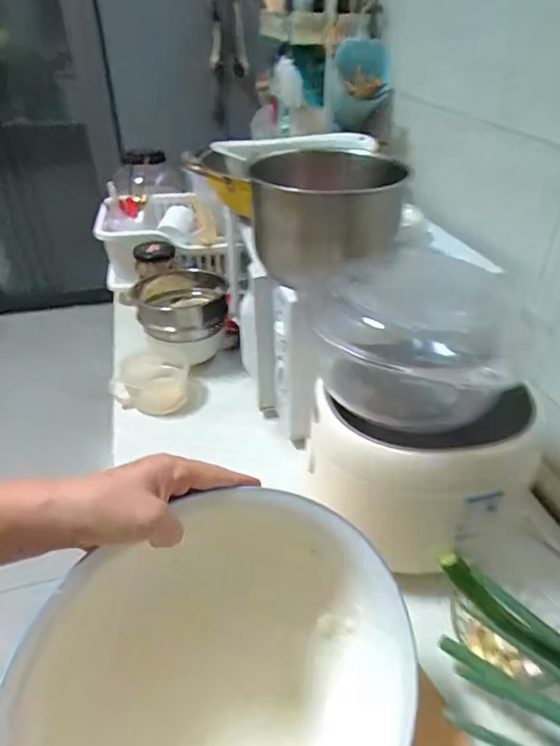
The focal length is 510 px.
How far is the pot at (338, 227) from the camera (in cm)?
67.9
